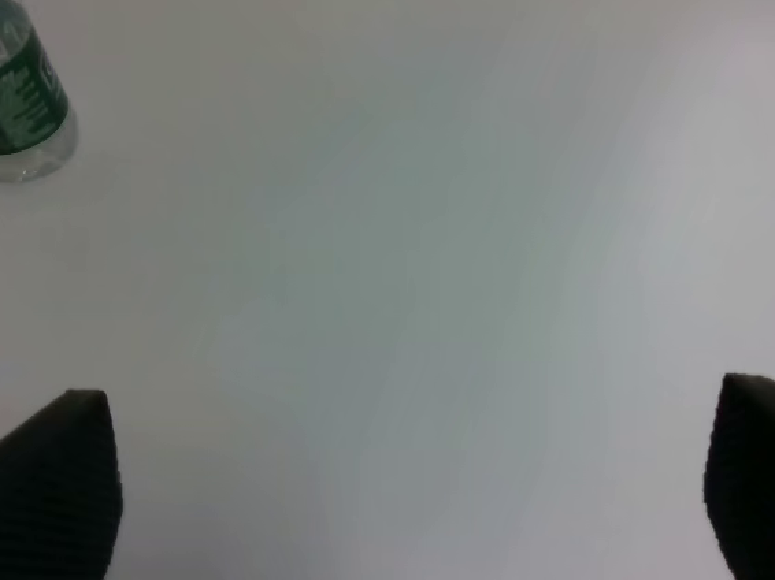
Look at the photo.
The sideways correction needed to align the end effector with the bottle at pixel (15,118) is 0.16 metres left.
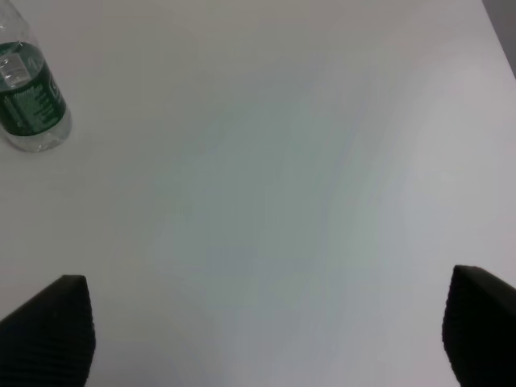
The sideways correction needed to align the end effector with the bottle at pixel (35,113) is 0.16 metres left.
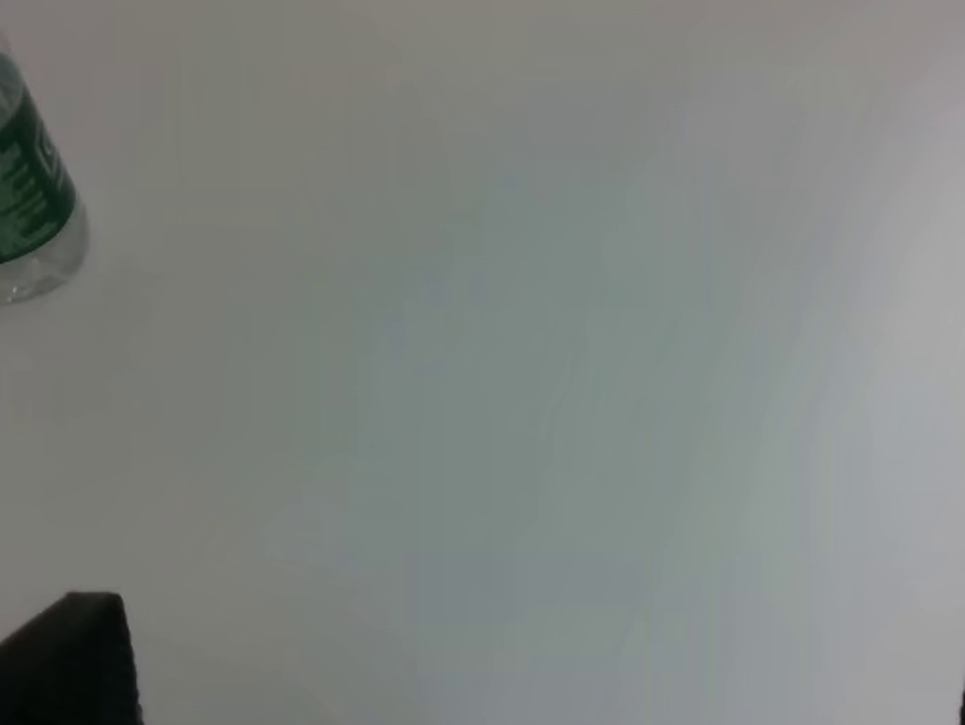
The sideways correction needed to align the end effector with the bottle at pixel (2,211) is 0.16 metres left.
